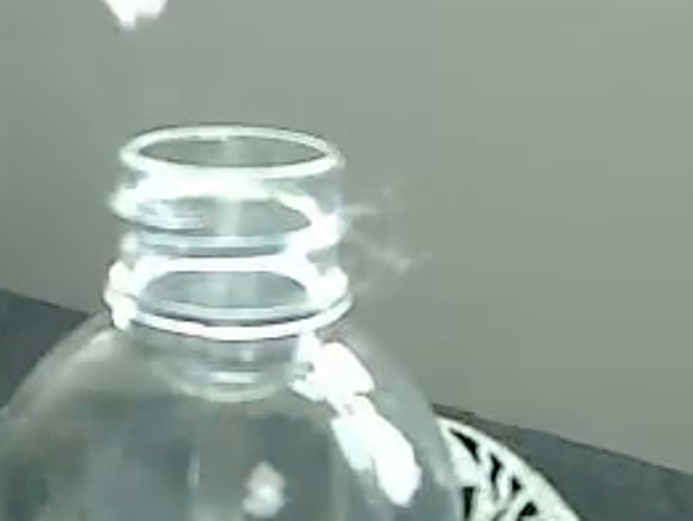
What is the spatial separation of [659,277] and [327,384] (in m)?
0.38

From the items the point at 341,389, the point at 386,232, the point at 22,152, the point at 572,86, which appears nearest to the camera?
the point at 341,389

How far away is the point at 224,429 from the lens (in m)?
0.10

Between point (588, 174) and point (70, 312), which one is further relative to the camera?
point (70, 312)

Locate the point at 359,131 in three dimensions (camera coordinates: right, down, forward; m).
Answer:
(0.005, -0.053, 0.493)

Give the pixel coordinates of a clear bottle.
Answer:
(219, 506)

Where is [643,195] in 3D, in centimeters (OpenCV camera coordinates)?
(10.9, -2.4, 46.0)

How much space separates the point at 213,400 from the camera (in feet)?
0.34

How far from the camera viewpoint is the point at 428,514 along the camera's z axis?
0.11 metres

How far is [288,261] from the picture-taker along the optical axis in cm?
10.8

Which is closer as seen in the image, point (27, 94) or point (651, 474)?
point (651, 474)

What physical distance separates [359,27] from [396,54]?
19 mm

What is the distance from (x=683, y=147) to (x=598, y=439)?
0.400 feet

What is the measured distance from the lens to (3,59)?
543mm

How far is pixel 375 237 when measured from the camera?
0.50 meters

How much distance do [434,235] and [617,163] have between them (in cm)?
7.7

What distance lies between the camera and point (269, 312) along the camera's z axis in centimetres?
10.7

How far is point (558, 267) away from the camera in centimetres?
48.0
